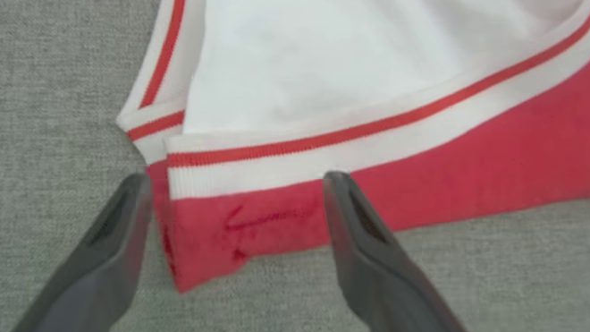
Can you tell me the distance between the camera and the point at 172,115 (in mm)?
130

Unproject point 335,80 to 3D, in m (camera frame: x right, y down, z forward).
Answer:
(0.012, -0.026, 0.135)

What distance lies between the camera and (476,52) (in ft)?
0.497

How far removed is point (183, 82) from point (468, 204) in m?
0.099

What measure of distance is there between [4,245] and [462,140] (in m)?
0.141

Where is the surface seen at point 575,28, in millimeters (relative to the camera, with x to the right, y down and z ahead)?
(89, -44, 152)

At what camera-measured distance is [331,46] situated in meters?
0.136

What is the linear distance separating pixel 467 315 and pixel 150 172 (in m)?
0.108

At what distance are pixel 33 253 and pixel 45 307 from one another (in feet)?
0.198

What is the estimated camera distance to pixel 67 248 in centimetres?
11.6

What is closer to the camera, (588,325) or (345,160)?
(345,160)

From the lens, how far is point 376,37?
14.2 cm

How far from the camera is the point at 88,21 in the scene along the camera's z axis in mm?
130

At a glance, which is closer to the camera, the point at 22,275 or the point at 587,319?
the point at 22,275

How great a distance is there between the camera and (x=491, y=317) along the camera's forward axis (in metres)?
0.148

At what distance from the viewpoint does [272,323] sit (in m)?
0.129

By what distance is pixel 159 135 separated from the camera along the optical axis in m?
0.128

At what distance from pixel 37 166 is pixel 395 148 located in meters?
0.107

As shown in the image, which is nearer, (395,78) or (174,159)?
(174,159)

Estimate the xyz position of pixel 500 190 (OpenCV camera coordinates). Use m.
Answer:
(0.066, 0.008, 0.153)

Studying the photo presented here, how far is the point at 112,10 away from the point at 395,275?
116 millimetres
